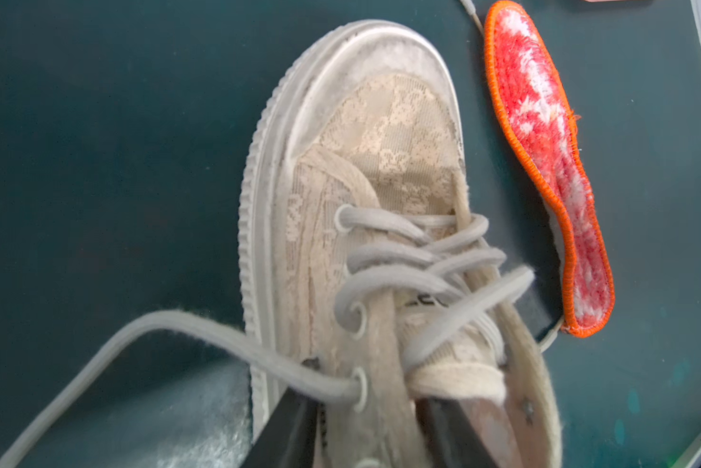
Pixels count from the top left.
To line the shoe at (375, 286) up horizontally with the orange-edged red-and-white woven insole in the image, which way should it not slide, right or left?
Left.
If the camera were centred on the shoe and should pan to centre the orange-edged red-and-white woven insole, which pan direction would be an error, left or right?
Left.
In a camera frame with z pointing forward, is the z-offset from the shoe to the orange-edged red-and-white woven insole positive or negative?
Positive.
Should the photographer's focus distance for the shoe be set nearer or farther compared with that for the orange-edged red-and-white woven insole?
Nearer.
